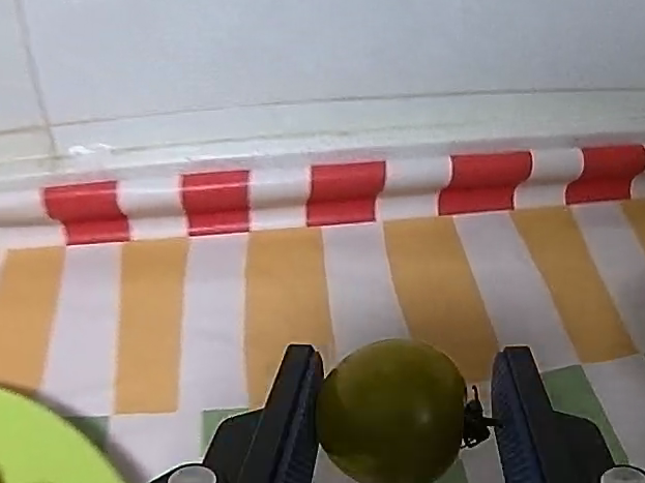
The width of the small dark green tomato is 0.027 metres.
Of the pair the small dark green tomato and the striped mat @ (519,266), the one farther out is the striped mat.
